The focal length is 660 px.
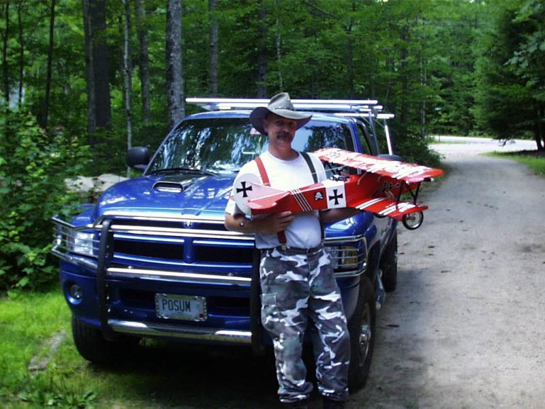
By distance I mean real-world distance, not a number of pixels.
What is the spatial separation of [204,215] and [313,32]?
48.0 feet

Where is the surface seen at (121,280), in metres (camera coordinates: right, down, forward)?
(-1.00, 0.50, 4.39)

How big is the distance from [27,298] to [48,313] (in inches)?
25.7

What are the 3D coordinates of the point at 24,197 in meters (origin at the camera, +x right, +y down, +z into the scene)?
(-2.77, -0.08, 7.41)

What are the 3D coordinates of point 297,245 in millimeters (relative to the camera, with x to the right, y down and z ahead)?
(144, 238, 3842)

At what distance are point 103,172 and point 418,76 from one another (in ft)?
30.5

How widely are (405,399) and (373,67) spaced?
13.2 meters

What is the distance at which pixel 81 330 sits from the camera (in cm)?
506

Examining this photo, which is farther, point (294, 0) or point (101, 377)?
point (294, 0)

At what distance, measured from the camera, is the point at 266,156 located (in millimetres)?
3980

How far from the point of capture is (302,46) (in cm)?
1642

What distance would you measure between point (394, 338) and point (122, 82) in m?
21.1

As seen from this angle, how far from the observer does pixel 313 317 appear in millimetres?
3959

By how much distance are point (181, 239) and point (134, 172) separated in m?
8.99

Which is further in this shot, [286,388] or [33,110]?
[33,110]

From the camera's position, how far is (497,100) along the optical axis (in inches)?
1227

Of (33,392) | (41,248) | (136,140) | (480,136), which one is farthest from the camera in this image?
(480,136)

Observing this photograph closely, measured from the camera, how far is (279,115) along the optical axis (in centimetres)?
391

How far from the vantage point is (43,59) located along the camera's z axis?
81.9 feet

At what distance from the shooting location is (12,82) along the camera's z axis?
24438mm

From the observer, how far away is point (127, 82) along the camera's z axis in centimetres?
1441

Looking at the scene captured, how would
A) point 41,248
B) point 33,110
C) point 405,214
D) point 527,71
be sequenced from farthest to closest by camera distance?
point 33,110, point 527,71, point 41,248, point 405,214

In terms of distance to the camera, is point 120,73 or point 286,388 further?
point 120,73
